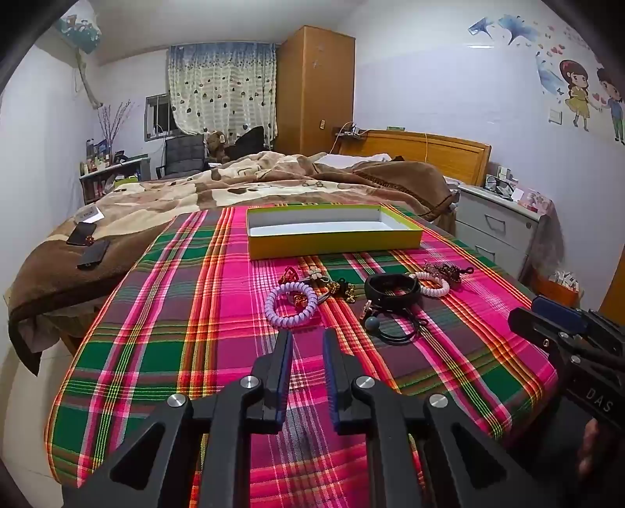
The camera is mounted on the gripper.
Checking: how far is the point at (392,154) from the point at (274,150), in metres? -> 1.52m
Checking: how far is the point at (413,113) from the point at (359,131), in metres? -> 0.58m
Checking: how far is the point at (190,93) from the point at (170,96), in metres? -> 0.22m
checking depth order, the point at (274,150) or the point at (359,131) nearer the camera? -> the point at (359,131)
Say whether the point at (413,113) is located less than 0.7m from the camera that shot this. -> no
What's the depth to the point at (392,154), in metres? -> 1.60m
